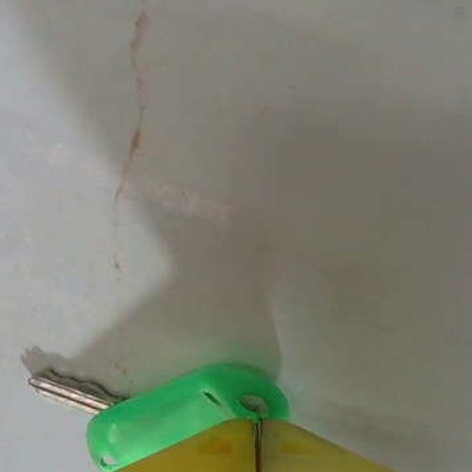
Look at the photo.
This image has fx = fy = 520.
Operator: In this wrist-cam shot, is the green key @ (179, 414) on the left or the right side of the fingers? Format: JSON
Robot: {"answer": "left"}
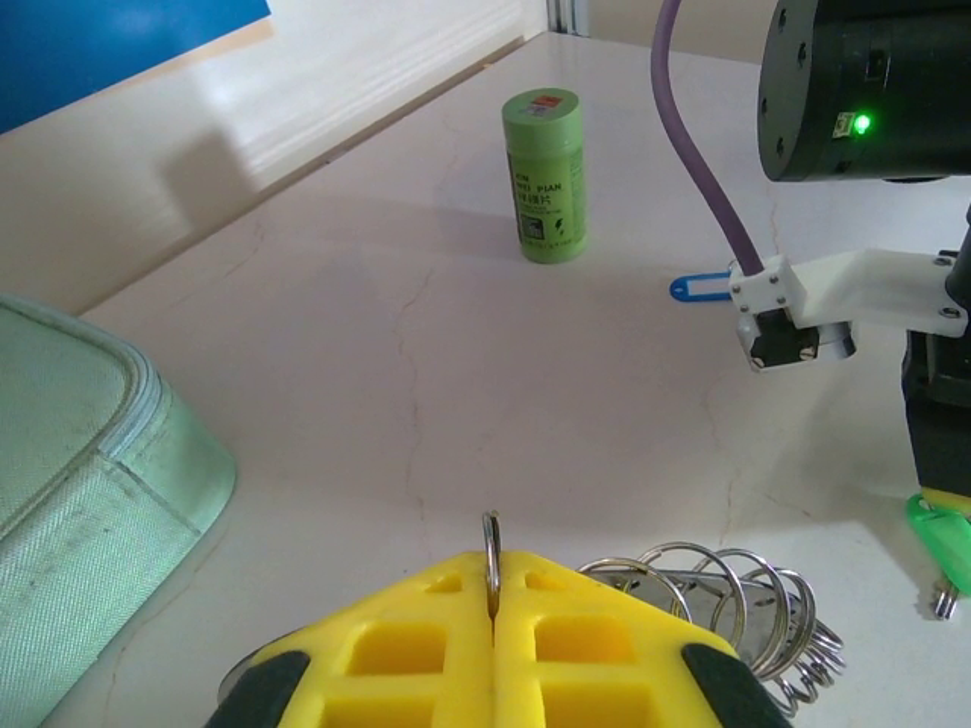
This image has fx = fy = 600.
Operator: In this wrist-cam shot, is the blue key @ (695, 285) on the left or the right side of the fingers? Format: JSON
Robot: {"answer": "right"}
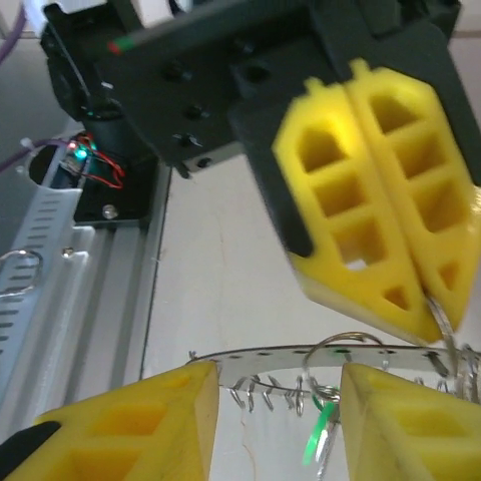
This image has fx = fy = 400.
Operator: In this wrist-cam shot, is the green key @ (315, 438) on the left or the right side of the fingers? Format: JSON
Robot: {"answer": "right"}
